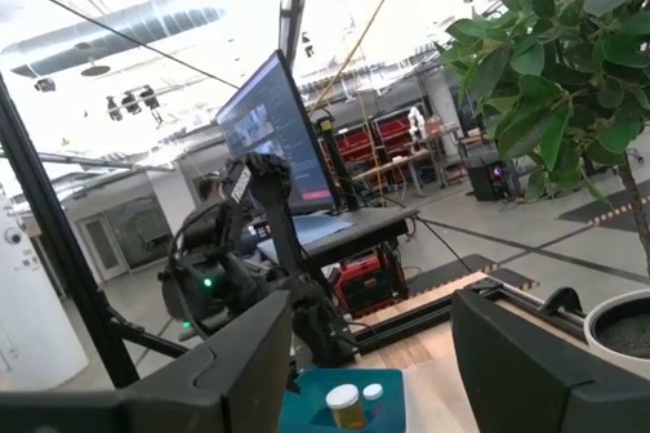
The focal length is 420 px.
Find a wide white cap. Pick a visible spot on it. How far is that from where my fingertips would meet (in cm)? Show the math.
Where the fingertips would meet: pixel (368, 304), depth ~ 10.9 cm
Wide white cap: pixel (343, 396), depth ~ 57.6 cm
Ahead = object depth - fingertip depth = 57.6 - 10.9 = 46.7 cm
Right of the fingertips ~ 1.2 cm
Down from the fingertips ~ 20.7 cm
Distance = sqrt(ahead**2 + right**2 + down**2) = sqrt(46.7**2 + 1.2**2 + 20.7**2) = 51.1 cm
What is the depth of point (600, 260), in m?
2.962
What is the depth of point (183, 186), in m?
5.175
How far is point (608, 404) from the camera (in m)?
0.051
